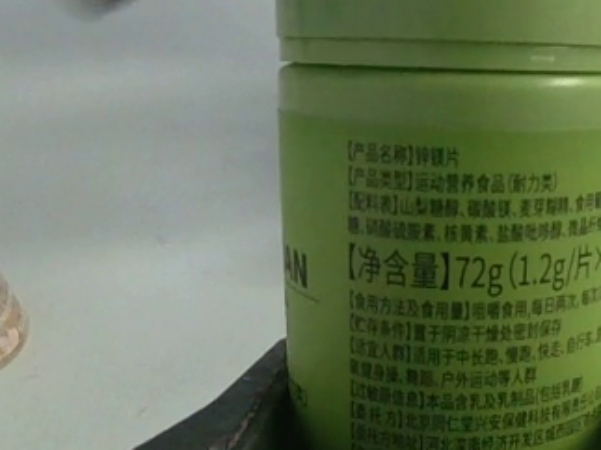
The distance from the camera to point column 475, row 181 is 9.0 cm.
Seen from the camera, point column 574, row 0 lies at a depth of 8.7 cm.
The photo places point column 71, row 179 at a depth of 53.7 cm.
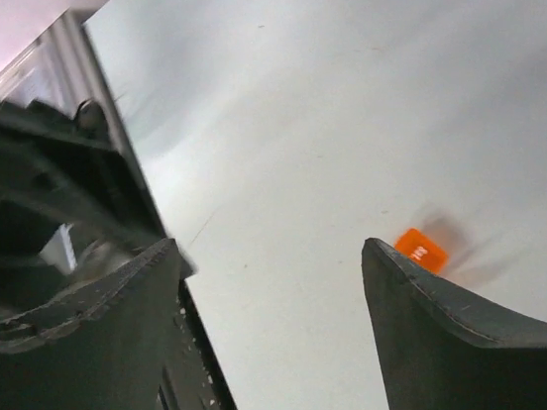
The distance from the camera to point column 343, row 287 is 39.7 cm.
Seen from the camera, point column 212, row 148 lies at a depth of 49.7 cm.
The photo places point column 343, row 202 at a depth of 41.7 cm.
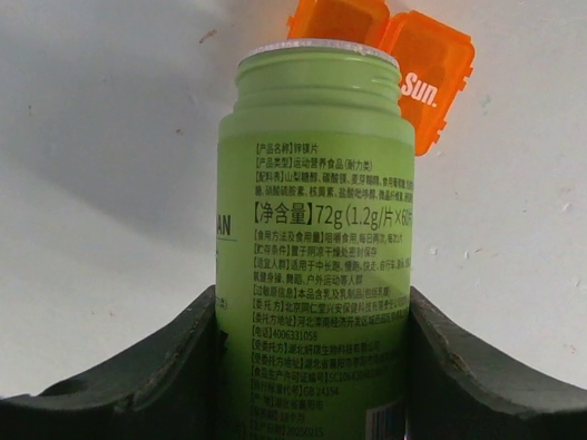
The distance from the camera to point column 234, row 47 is 17.4 cm.
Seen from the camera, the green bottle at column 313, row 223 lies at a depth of 9.9 cm.
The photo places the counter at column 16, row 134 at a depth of 19.3 cm.
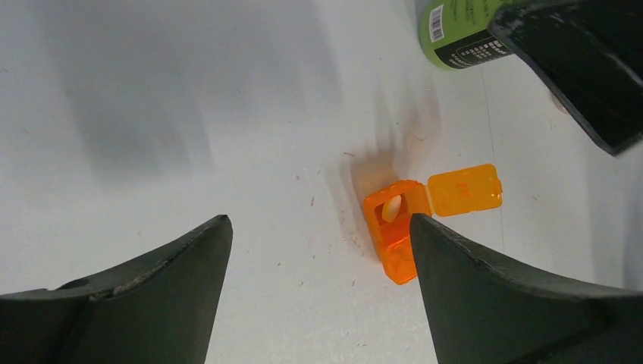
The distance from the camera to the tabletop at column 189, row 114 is 16.9 cm.
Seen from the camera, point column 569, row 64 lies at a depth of 13.5 cm.
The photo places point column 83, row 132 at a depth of 15.3 cm.
